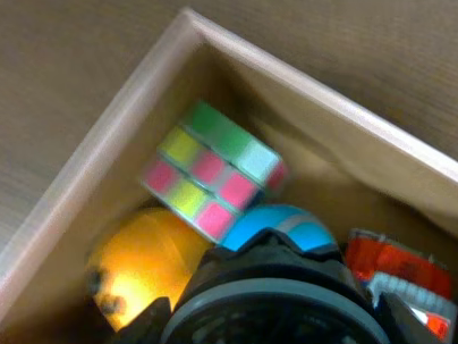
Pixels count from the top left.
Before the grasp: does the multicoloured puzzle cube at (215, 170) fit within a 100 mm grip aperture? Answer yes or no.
Yes.
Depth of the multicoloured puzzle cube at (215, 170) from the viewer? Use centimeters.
19.9 cm.
